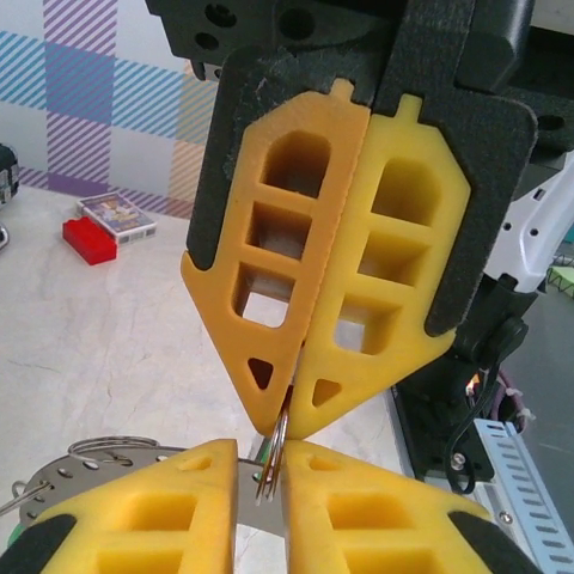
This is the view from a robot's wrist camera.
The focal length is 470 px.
To retreat from the small red block located at 96,245, should a gripper at the image's centre head left or right in the picture?
right
Starting from the centre of the picture, which direction leads away from the small red block located at 96,245, right or left?
right
